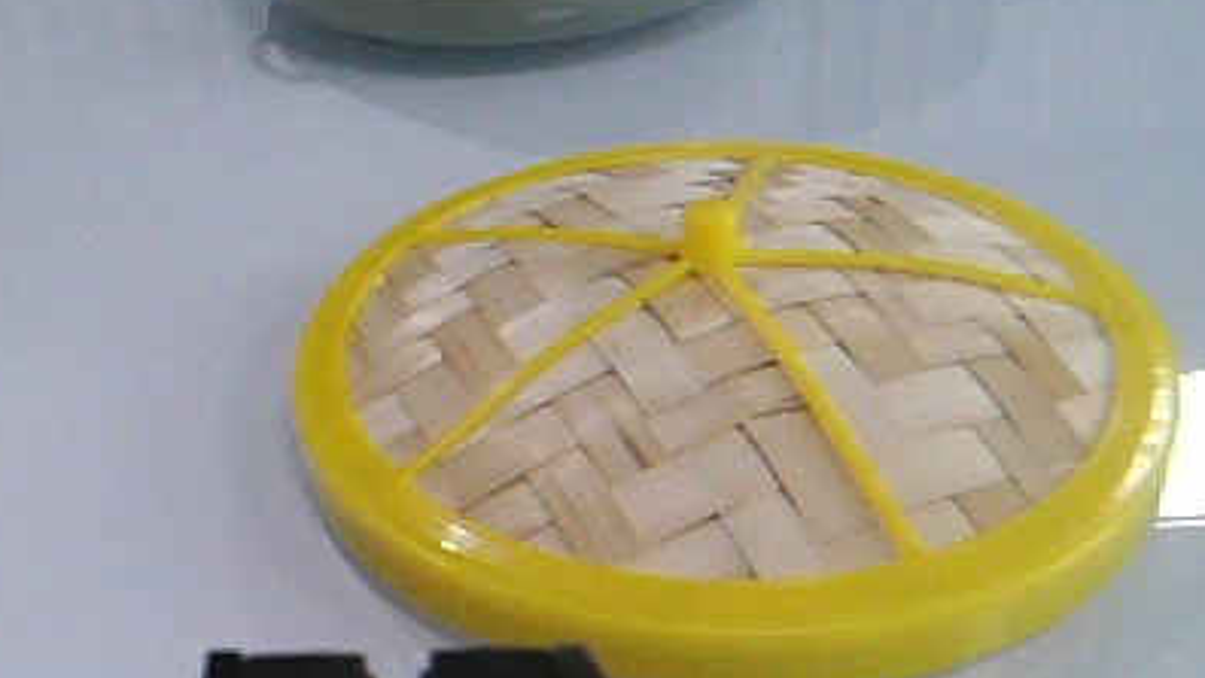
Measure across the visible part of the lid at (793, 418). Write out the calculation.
Real size ~ 20.6 cm
Opposite edges: (299, 418), (1173, 418)
Size in pixels = 1173 - 299 = 874 px
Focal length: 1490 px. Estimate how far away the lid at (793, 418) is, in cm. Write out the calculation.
Distance from the camera = focal length * real size / size in pixels = 1490 * 20.6 / 874 = 35.1 cm
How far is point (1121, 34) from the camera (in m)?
0.569
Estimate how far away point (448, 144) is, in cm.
54.9
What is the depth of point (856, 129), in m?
0.527
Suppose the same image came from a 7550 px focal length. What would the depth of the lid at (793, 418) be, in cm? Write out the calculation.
Distance from the camera = focal length * real size / size in pixels = 7550 * 20.6 / 874 = 178.0 cm
